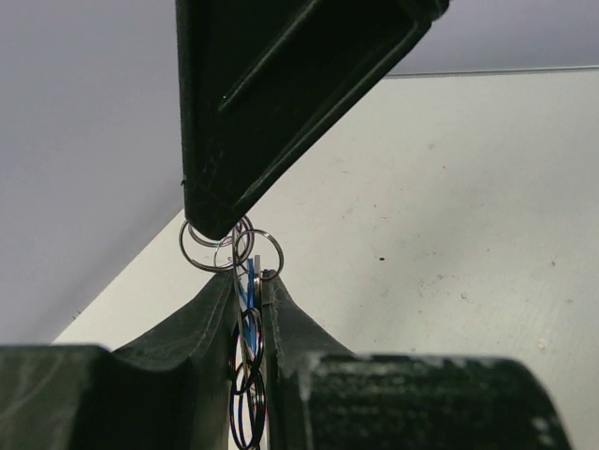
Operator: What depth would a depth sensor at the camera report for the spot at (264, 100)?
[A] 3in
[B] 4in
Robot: [B]
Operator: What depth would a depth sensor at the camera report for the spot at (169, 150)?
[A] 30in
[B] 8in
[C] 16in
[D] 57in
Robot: [A]
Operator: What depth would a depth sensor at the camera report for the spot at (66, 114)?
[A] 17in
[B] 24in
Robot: [B]
